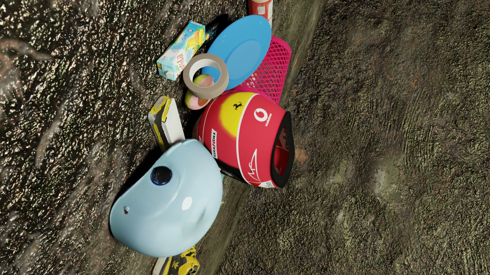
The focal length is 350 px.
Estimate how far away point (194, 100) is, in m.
0.792
